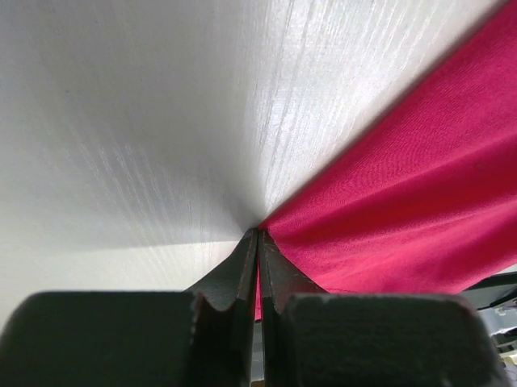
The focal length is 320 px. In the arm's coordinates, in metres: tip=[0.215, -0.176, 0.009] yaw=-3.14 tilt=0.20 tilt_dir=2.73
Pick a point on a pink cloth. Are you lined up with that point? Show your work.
Pink cloth: at (412, 214)
Spot straight below the gripper: (256, 234)
Gap right in the image ≈ 0.062 m
Gap up in the image ≈ 0.023 m
Image right, in the arm's axes = (cos(yaw), sin(yaw)) = (cos(-3.14), sin(-3.14)) = (-1.000, -0.002)
Image up, in the arm's axes = (-sin(yaw), cos(yaw)) = (0.002, -1.000)
Move = gap right × image right + gap up × image up = 0.062 × (-1.000, -0.002) + 0.023 × (0.002, -1.000) = (-0.062, -0.023) m
Target = tip + move = (0.215, -0.176) + (-0.062, -0.023) = (0.153, -0.199) m
Distance to move = √((-0.062)² + (-0.023)²) = 0.066 m
Lined up (within 0.02 m)? 0.066 ≥ 0.02, so no
